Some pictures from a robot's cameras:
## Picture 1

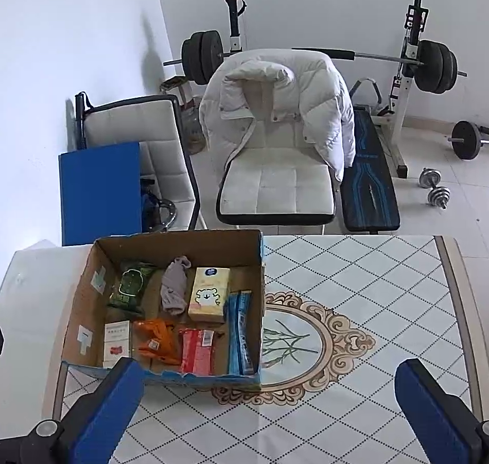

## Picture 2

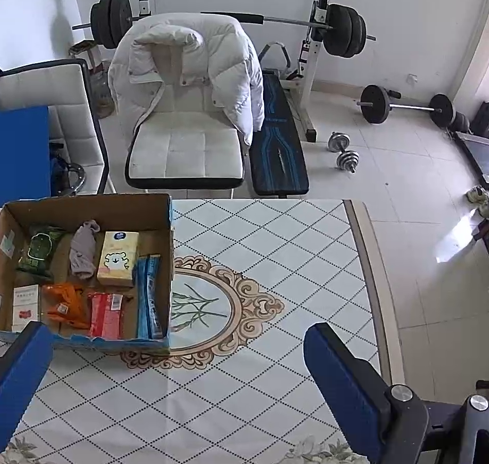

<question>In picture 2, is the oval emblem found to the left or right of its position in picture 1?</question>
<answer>left</answer>
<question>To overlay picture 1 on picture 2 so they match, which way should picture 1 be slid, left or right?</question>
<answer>left</answer>
